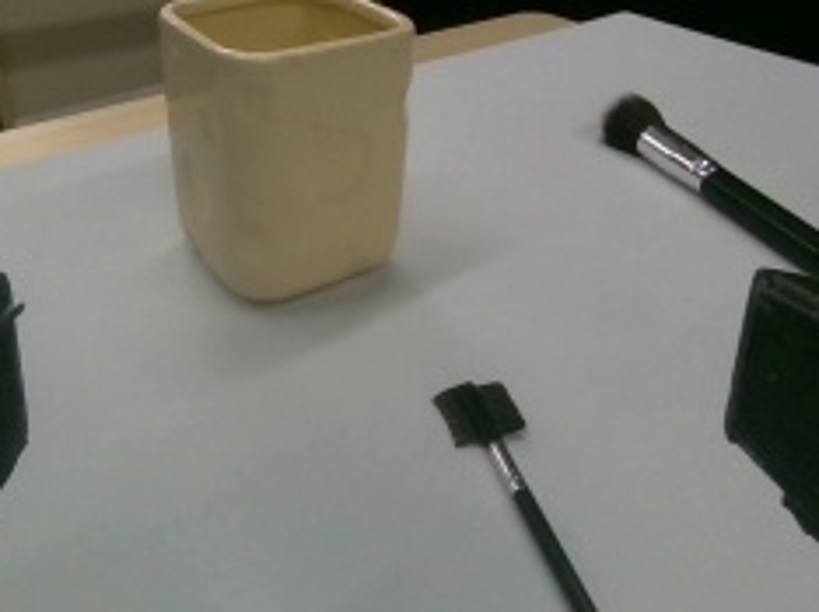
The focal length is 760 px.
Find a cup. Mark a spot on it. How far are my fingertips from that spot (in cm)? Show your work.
Where the fingertips would meet: at (363, 302), depth ≈ 11.4 cm
Cup: at (250, 120), depth ≈ 26.5 cm
Forward = object depth - fingertip depth = 26.5 - 11.4 = 15.1 cm
Right of the fingertips ≈ -2.7 cm
Down from the fingertips ≈ -5.3 cm
Straight-line distance = √(forward² + right² + down²) = √(15.1² + (-2.7)² + (-5.3)²) = 16.2 cm
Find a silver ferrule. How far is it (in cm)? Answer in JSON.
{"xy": [670, 155], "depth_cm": 40.9}
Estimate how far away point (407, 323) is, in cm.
30.9
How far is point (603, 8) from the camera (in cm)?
129.4
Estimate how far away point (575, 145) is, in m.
0.449
